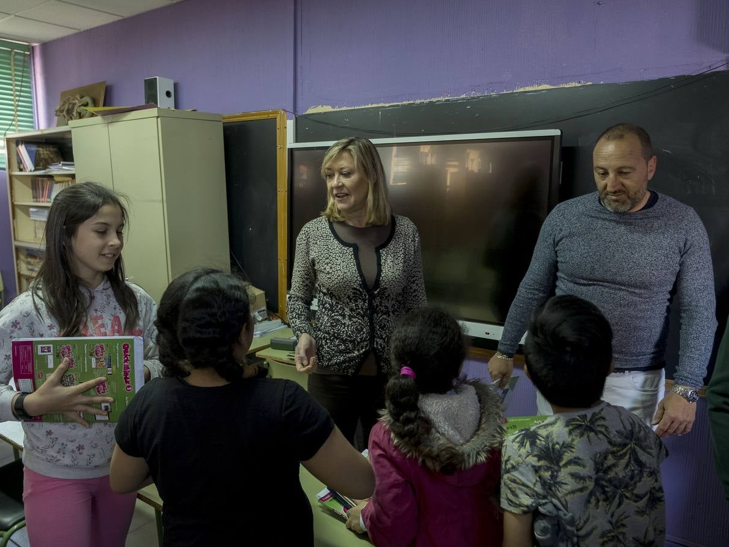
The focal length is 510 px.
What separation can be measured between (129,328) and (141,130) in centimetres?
217

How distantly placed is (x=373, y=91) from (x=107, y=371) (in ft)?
6.96

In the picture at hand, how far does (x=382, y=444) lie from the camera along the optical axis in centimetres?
113

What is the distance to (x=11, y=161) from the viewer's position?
458 cm

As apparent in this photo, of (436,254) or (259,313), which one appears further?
(259,313)

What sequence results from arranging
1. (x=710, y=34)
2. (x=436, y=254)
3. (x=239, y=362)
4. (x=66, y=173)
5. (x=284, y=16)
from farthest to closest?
1. (x=66, y=173)
2. (x=284, y=16)
3. (x=436, y=254)
4. (x=710, y=34)
5. (x=239, y=362)

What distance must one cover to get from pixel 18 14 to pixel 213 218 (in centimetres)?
249

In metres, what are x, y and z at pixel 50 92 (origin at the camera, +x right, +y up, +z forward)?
(-3.10, 1.78, 4.92)

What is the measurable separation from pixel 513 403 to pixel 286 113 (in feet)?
7.11

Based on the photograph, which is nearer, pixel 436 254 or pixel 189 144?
pixel 436 254

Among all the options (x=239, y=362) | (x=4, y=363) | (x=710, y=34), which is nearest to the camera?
(x=239, y=362)

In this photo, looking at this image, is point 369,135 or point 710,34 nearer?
point 710,34

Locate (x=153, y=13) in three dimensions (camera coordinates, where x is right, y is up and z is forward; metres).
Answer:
(-1.64, 2.01, 3.88)

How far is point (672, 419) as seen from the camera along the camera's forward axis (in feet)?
5.12

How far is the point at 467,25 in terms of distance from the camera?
8.12 ft

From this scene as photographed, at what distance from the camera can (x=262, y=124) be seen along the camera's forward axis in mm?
3272

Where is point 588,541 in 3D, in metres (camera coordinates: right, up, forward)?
(0.43, -0.51, 0.97)

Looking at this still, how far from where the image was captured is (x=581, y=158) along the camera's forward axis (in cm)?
220

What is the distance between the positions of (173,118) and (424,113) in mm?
1599

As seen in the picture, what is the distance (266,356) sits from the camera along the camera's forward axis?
9.18 feet

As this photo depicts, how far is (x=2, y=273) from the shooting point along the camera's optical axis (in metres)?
4.98

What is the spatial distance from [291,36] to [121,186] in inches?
59.8

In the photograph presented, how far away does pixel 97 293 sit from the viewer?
1433 mm
